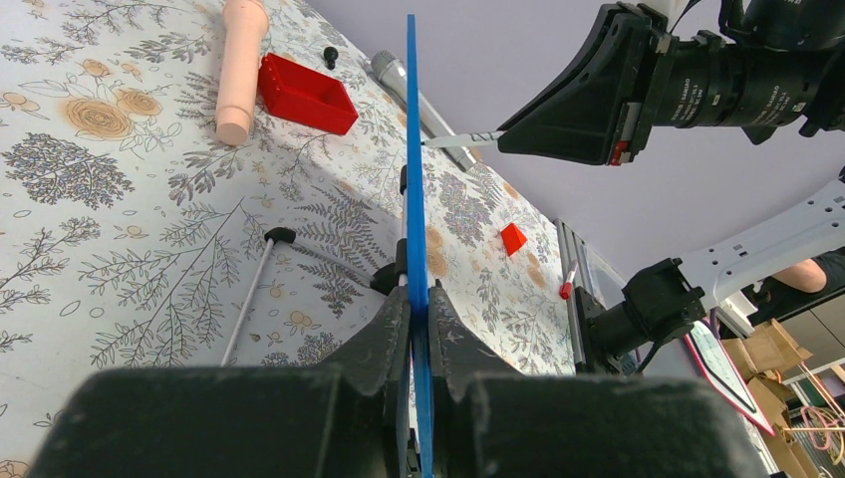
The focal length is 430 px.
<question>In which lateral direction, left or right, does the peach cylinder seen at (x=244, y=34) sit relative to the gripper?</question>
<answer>Left</answer>
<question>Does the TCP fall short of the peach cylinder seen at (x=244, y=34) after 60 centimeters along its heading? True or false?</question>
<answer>False</answer>
